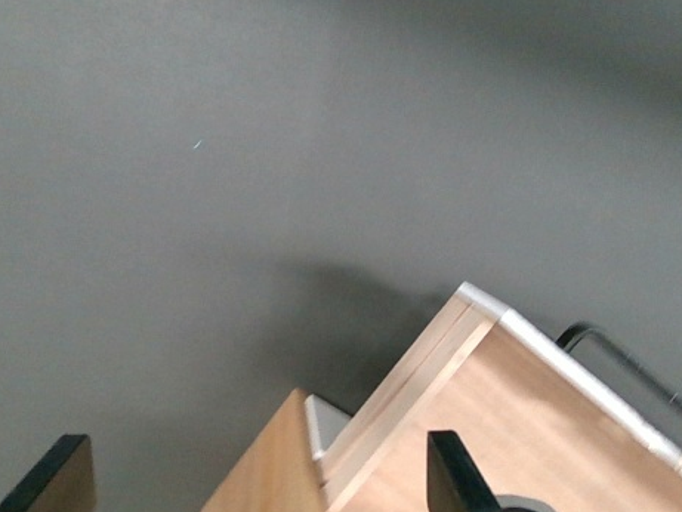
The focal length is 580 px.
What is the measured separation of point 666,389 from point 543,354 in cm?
30.8

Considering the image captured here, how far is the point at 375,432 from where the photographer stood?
1.368ft

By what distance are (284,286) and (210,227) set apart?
3.53 inches

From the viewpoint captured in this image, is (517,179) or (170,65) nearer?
(170,65)

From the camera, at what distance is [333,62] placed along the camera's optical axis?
50.4cm

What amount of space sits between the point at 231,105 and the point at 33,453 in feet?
1.313

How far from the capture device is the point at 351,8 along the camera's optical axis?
1.623ft

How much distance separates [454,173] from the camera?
54.1cm

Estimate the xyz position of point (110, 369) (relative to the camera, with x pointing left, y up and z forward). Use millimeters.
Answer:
(226, -111, 546)

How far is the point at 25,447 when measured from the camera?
0.555 m

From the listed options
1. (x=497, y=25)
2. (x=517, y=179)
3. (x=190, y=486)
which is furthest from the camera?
(x=190, y=486)

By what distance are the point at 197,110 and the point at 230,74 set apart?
0.042 metres

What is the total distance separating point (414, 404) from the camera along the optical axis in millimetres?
399

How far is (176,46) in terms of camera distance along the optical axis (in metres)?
0.484

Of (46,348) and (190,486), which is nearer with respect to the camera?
(46,348)

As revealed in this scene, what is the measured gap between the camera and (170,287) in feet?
1.750

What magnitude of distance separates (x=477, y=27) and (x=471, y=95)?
0.191 feet

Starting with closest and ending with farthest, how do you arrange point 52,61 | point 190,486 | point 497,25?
point 52,61 < point 497,25 < point 190,486

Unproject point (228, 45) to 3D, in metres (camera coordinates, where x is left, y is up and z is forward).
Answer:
(0.097, 0.183, 0.489)

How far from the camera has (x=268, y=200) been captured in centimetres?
52.5

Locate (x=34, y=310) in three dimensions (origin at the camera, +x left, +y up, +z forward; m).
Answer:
(0.290, -0.051, 0.523)

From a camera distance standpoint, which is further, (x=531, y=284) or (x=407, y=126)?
(x=531, y=284)

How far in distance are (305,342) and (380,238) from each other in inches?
4.93
